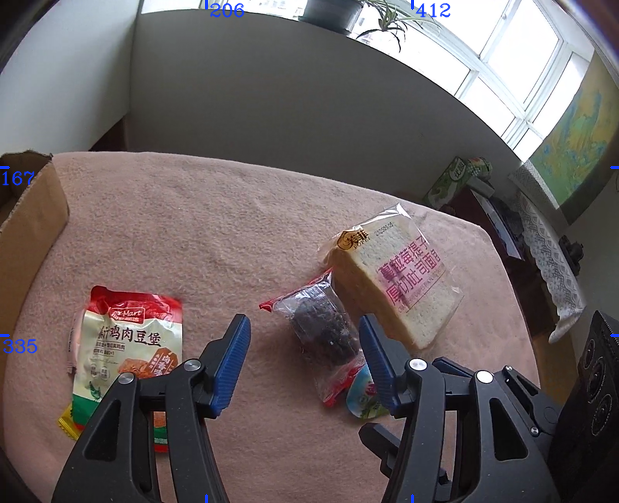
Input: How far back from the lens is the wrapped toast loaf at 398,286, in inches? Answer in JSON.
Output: {"result_in": 6.5}
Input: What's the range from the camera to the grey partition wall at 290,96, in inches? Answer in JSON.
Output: {"result_in": 21.1}
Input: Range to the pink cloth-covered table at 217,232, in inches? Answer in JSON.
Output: {"result_in": 7.1}
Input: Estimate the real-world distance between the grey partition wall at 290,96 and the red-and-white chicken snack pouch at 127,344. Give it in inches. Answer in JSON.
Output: {"result_in": 25.7}
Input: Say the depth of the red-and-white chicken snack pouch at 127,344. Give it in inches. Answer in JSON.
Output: {"result_in": 3.9}
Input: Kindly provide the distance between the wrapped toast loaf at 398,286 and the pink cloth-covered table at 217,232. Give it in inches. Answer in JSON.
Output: {"result_in": 5.8}
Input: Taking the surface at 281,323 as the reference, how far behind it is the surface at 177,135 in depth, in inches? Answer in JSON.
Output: {"result_in": 16.4}
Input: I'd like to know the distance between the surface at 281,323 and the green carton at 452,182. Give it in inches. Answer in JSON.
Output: {"result_in": 34.2}
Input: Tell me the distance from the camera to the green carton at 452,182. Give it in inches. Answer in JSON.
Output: {"result_in": 28.8}
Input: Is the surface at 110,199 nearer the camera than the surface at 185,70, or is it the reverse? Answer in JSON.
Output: {"result": "surface at 110,199"}
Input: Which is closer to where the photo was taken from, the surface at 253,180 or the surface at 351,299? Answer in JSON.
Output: {"result": "surface at 351,299"}
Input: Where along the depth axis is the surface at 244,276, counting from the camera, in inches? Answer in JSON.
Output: {"result_in": 6.6}
